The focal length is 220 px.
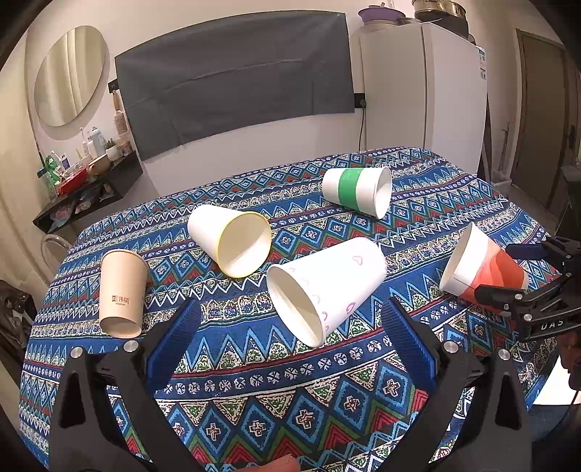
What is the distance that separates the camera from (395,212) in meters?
0.316

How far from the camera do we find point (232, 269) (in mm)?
233

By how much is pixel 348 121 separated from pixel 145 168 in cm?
112.1

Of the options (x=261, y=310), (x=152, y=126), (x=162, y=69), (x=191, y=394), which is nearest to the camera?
(x=191, y=394)

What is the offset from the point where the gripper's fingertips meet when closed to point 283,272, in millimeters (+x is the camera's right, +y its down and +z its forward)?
(-4, -8, 35)

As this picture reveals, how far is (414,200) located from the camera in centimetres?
33.4

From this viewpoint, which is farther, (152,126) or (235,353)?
(152,126)

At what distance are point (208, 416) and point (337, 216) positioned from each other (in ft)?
0.969

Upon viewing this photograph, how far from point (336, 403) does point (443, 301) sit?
149 millimetres

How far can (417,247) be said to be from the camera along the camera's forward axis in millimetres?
251

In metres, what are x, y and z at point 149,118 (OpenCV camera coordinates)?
(-0.676, -0.569, 0.811)

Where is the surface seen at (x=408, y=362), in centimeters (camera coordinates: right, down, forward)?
(5.0, 5.3, 7.4)

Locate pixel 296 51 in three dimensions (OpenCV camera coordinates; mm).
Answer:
(32, -890, 802)

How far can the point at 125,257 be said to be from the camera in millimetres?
209

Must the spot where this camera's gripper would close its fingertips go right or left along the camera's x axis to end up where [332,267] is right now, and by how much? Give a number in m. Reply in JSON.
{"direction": "right", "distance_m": 0.031}

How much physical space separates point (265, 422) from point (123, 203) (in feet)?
4.350

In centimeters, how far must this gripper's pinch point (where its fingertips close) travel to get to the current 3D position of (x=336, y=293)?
3.6

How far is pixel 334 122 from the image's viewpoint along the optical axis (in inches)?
42.59

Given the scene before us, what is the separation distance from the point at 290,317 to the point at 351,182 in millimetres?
195

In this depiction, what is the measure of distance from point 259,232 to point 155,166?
3.388 feet

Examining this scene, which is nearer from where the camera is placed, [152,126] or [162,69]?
[162,69]

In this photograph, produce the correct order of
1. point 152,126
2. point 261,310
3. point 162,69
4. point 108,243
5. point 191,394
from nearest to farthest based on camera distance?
1. point 191,394
2. point 261,310
3. point 108,243
4. point 162,69
5. point 152,126

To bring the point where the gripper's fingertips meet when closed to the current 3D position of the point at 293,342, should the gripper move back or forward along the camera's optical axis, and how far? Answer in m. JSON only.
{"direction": "forward", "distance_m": 0.051}

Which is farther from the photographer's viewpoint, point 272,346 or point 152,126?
point 152,126

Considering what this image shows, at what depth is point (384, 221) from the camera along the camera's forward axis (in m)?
0.301

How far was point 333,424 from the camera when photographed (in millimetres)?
120

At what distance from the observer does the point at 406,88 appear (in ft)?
2.323
